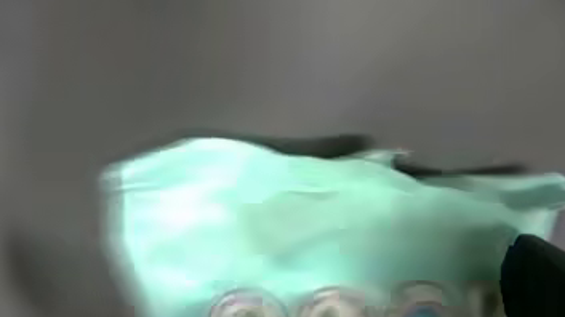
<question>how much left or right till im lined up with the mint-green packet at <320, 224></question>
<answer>1.6 cm to the right to line up with the mint-green packet at <320, 224>.</answer>
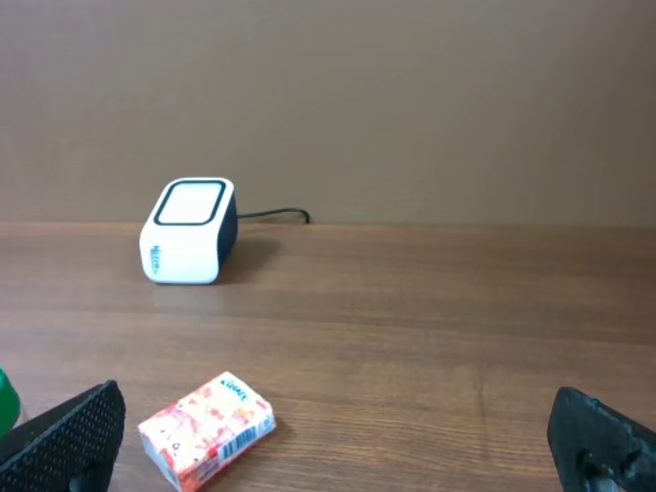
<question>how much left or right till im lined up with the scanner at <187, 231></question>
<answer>16.5 cm to the left to line up with the scanner at <187, 231>.</answer>
